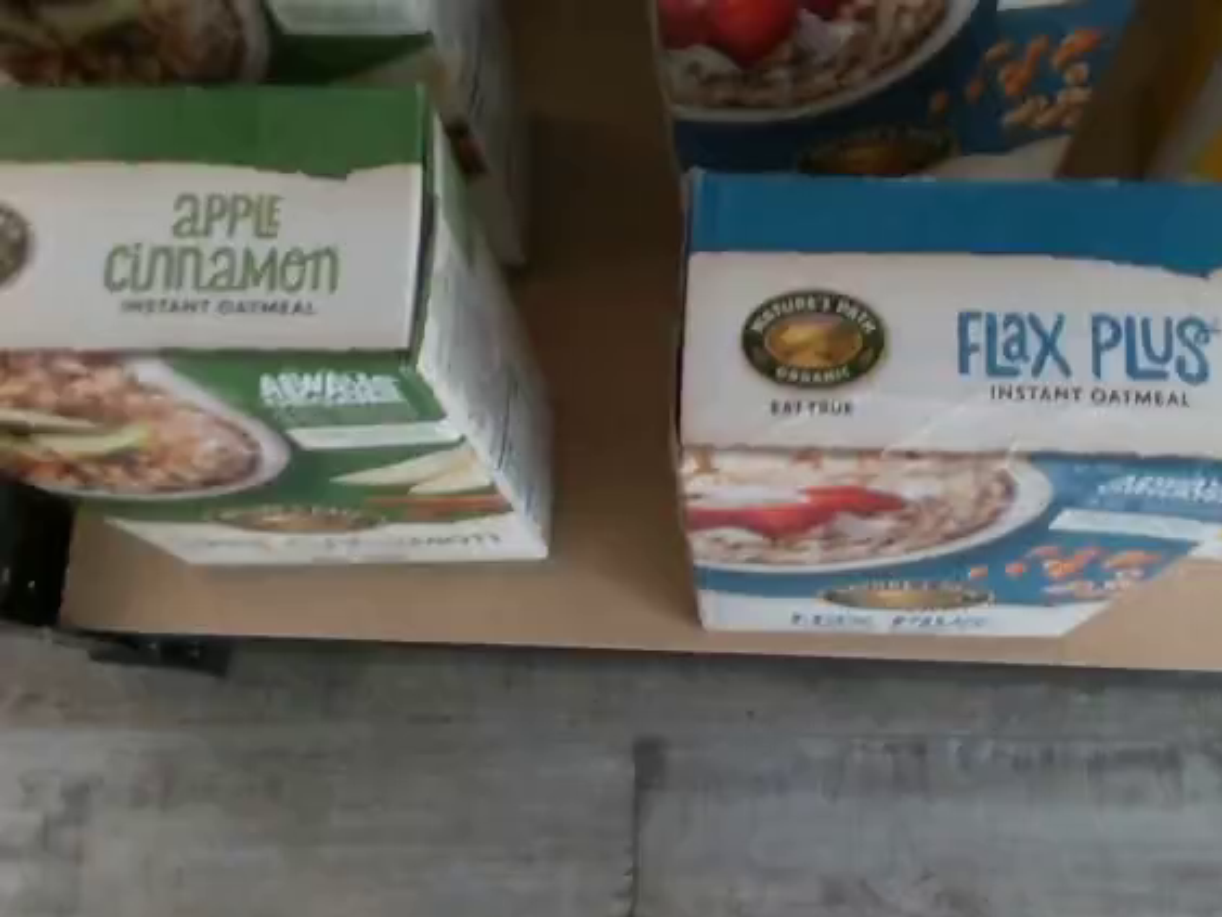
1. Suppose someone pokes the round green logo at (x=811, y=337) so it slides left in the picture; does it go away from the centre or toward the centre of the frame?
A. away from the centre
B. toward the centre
B
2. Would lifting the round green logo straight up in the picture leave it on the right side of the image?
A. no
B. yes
B
